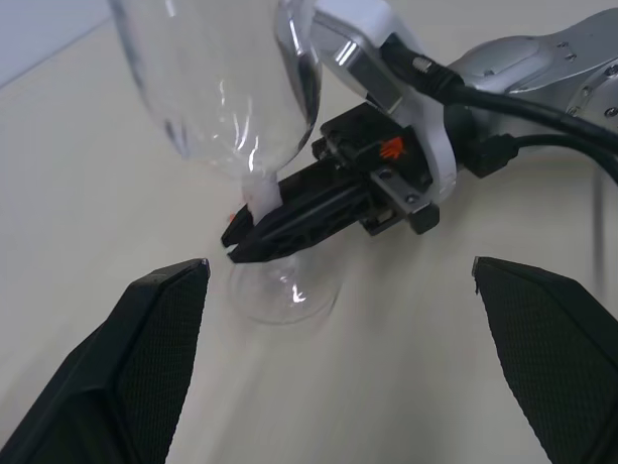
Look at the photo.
The picture puts pixel x=608, y=275 at a depth of 22.2 cm.
Measured from the camera, pixel x=310, y=180 is 20.1 cm away.
Measured in 3D, the distance from pixel x=564, y=345 to pixel x=237, y=396 is 18.1 cm.
